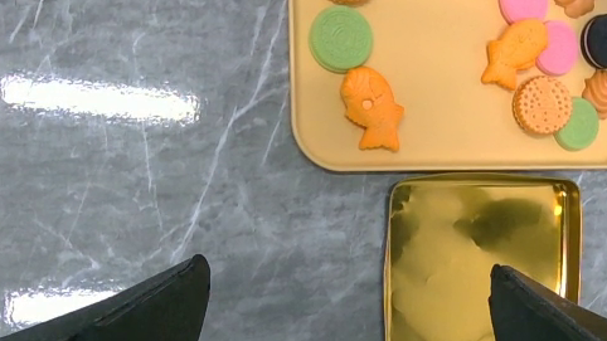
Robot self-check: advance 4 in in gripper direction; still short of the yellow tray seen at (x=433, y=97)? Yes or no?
yes
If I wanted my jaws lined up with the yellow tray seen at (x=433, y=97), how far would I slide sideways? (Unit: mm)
Looks like 54 mm to the right.
